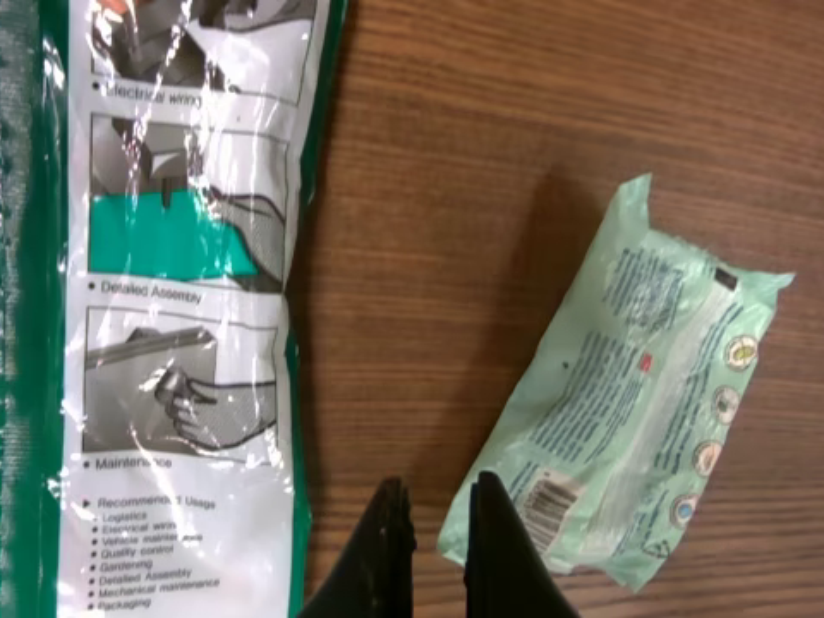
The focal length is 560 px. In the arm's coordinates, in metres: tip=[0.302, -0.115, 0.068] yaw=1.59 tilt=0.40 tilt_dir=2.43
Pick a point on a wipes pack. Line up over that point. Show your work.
Wipes pack: at (603, 447)
Going straight down, the gripper lands at: (367, 377)
Offset right in the picture ≈ 0.069 m
Offset up in the picture ≈ -0.019 m
Picture right, in the arm's axes = (cos(yaw), sin(yaw)) = (cos(1.59), sin(1.59)) = (-0.019, 1.000)
Picture up, in the arm's axes = (-sin(yaw), cos(yaw)) = (-1.000, -0.019)
Move = offset right × picture right + offset up × picture up = 0.069 × (-0.019, 1.000) + (-0.019) × (-1.000, -0.019) = (0.018, 0.069) m
Target = tip + move = (0.302, -0.115) + (0.018, 0.069) = (0.320, -0.046) m
Length of the move = √(0.018² + 0.069²) = 0.071 m
Lined up before moving (within 0.02 m)? 0.071 ≥ 0.02, so no
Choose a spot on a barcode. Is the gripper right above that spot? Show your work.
Barcode: at (550, 500)
Going straight down, the gripper lands at: (367, 377)
Offset right in the picture ≈ 0.053 m
Offset up in the picture ≈ -0.037 m
Picture right, in the arm's axes = (cos(yaw), sin(yaw)) = (cos(1.59), sin(1.59)) = (-0.019, 1.000)
Picture up, in the arm's axes = (-sin(yaw), cos(yaw)) = (-1.000, -0.019)
Move = offset right × picture right + offset up × picture up = 0.053 × (-0.019, 1.000) + (-0.037) × (-1.000, -0.019) = (0.036, 0.054) m
Target = tip + move = (0.302, -0.115) + (0.036, 0.054) = (0.338, -0.061) m
Length of the move = √(0.036² + 0.054²) = 0.065 m
Lined up (within 0.02 m)? 0.065 ≥ 0.02, so no
